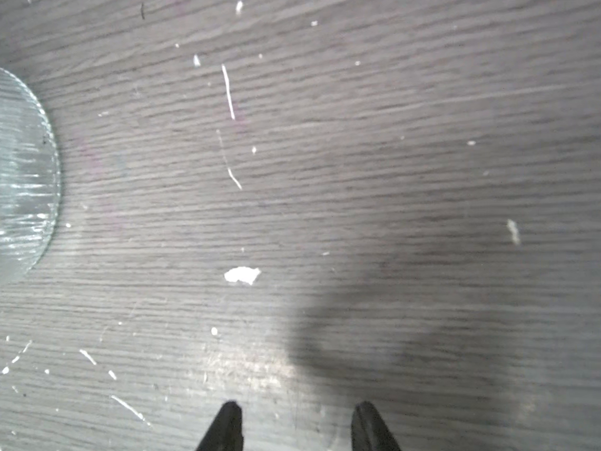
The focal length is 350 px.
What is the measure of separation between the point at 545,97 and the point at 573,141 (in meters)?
0.012

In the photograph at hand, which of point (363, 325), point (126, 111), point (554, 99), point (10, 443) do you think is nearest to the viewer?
point (554, 99)

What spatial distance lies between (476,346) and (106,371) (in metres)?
0.135

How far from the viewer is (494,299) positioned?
0.095 m

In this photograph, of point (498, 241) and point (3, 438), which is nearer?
point (498, 241)

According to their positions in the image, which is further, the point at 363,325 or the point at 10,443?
the point at 10,443

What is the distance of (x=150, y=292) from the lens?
0.132m

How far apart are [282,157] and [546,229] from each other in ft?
0.246

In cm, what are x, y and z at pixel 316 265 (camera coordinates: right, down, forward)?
(0.5, 1.2, 11.0)

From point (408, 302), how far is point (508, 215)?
0.113 feet

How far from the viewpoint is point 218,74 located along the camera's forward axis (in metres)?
0.116

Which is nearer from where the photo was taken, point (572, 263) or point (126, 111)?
point (572, 263)

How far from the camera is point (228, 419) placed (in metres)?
0.085

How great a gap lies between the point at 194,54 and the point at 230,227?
56mm

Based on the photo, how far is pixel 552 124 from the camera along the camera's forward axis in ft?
0.286

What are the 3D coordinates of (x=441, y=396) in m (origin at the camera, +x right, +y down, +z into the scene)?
(0.040, 0.046, 0.102)

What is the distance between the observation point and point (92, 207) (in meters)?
0.138

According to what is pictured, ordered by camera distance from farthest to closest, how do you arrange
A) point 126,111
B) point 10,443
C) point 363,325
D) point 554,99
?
point 10,443
point 126,111
point 363,325
point 554,99

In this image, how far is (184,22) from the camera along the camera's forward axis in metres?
0.118

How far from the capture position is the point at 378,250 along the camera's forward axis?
0.104 meters

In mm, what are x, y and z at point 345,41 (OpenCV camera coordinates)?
(13, -50, 102)

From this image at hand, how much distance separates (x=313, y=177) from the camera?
0.355 feet

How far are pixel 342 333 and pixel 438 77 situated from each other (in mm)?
75
